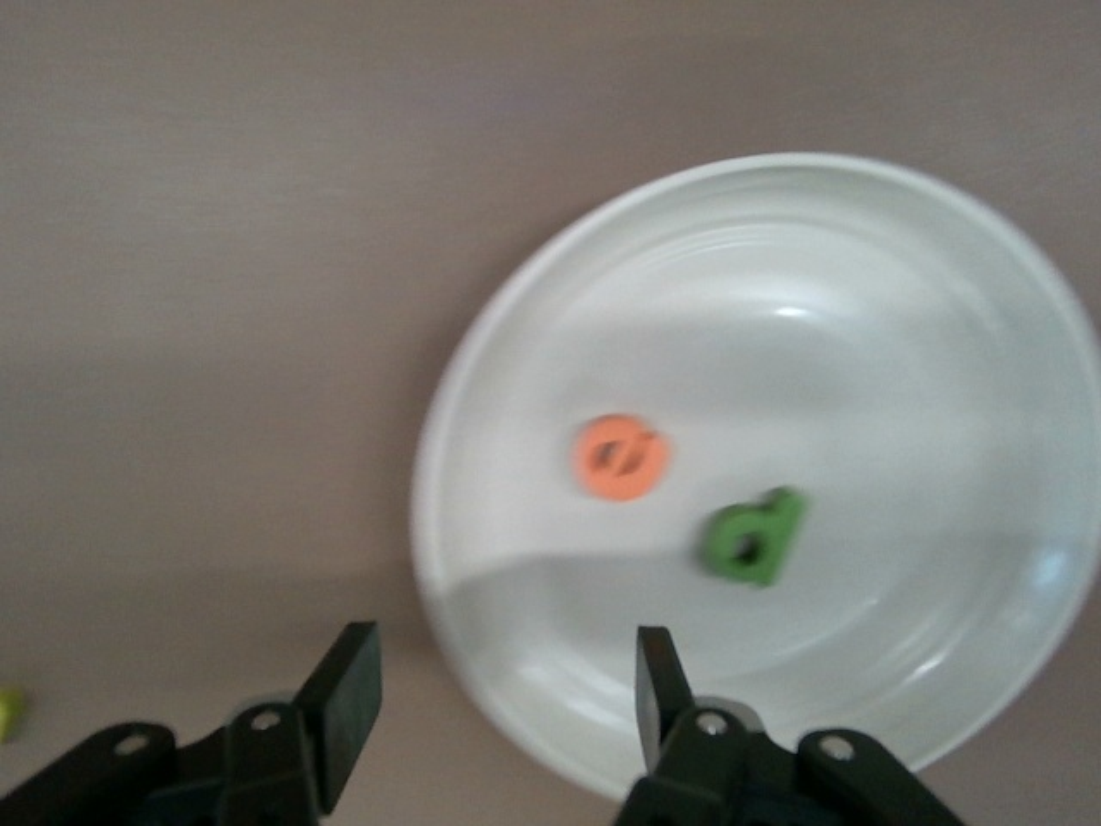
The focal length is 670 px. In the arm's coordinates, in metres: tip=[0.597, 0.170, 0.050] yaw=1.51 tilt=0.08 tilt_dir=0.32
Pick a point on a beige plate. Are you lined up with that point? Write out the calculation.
Beige plate: pixel (861, 310)
Where the gripper would land: (514, 583)
Offset right in the picture: about 0.104 m
Offset up in the picture: about 0.082 m
Picture right, in the arm's axes = (cos(yaw), sin(yaw)) = (cos(1.51), sin(1.51)) = (0.061, 0.998)
Picture up, in the arm's axes = (-sin(yaw), cos(yaw)) = (-0.998, 0.061)
Move = offset right * picture right + offset up * picture up = 0.104 * (0.061, 0.998) + 0.082 * (-0.998, 0.061) = (-0.075, 0.109) m
Target = tip + move = (0.597, 0.170) + (-0.075, 0.109) = (0.522, 0.279) m
Distance to move = sqrt((-0.075)^2 + 0.109^2) = 0.132 m
Lined up (within 0.02 m)? 0.132 >= 0.02, so no
